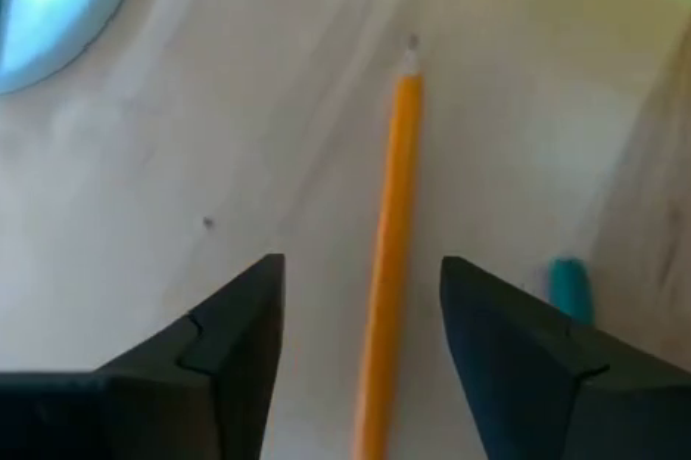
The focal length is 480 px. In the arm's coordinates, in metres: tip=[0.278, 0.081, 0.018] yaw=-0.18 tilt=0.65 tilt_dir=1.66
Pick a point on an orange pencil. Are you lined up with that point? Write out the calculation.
Orange pencil: at (391, 195)
Where the gripper would land if lowered vertically: (379, 288)
Offset right in the image ≈ 0.004 m
Offset up in the image ≈ 0.024 m
Image right, in the arm's axes = (cos(yaw), sin(yaw)) = (cos(-0.18), sin(-0.18)) = (0.984, -0.179)
Image up, in the arm's axes = (-sin(yaw), cos(yaw)) = (0.179, 0.984)
Move = offset right × image right + offset up × image up = 0.004 × (0.984, -0.179) + 0.024 × (0.179, 0.984) = (0.008, 0.023) m
Goal = tip + move = (0.278, 0.081) + (0.008, 0.023) = (0.286, 0.104) m
Distance to move = √(0.008² + 0.023²) = 0.024 m
Lined up (within 0.02 m)? 0.024 ≥ 0.02, so no
